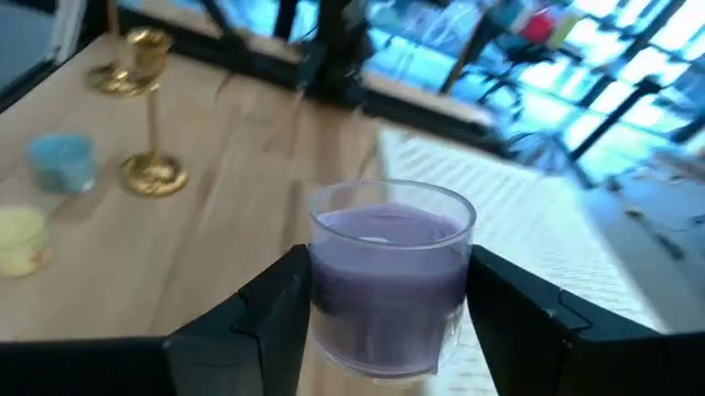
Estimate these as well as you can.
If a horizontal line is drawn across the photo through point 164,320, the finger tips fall above it.
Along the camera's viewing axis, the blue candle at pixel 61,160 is 13 in out.
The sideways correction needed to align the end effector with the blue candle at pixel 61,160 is 12 in to the left.
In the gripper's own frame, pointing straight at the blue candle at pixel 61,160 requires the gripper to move down.
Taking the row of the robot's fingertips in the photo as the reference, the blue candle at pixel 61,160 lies above it.
